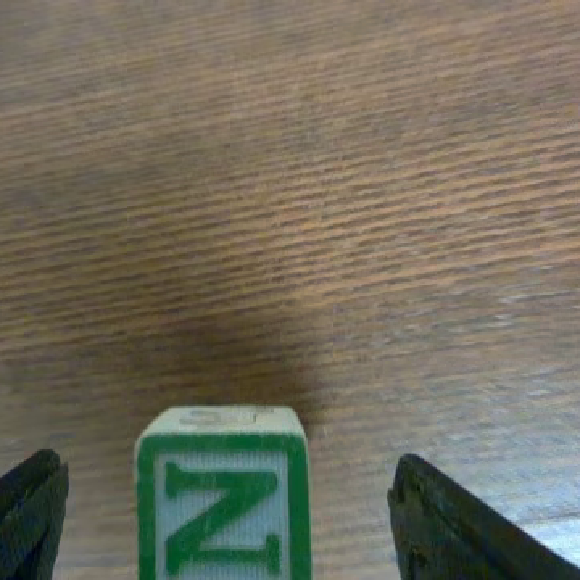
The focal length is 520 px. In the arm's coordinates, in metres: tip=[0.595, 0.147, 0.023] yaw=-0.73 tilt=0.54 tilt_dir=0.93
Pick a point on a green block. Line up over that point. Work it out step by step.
Green block: pixel (221, 482)
Where the gripper would land: (224, 480)
Gap right in the picture ~ -0.001 m
Gap up in the picture ~ 0.002 m
Picture right, in the arm's axes = (cos(yaw), sin(yaw)) = (cos(-0.73), sin(-0.73)) = (0.745, -0.667)
Picture up, in the arm's axes = (-sin(yaw), cos(yaw)) = (0.667, 0.745)
Move = gap right * picture right + gap up * picture up = -0.001 * (0.745, -0.667) + 0.002 * (0.667, 0.745) = (0.001, 0.002) m
Target = tip + move = (0.595, 0.147) + (0.001, 0.002) = (0.596, 0.149) m
Distance to move = sqrt(0.001**2 + 0.002**2) = 0.002 m
Lined up already (within 0.02 m)? 0.002 < 0.02, so yes
